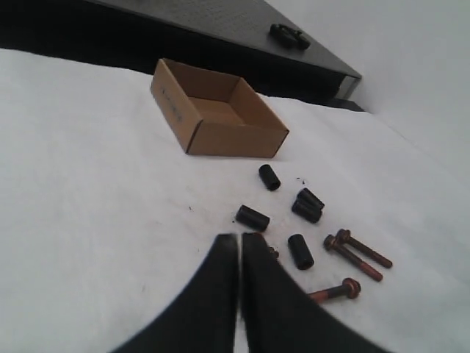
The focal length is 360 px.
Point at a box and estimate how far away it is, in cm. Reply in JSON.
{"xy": [236, 140], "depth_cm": 40.8}
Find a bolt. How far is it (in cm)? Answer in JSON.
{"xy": [334, 291], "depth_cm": 31.8}
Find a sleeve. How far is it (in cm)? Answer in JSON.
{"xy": [252, 217], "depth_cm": 33.9}
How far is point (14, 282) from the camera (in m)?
0.227
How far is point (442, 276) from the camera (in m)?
0.409
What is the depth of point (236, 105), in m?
0.537
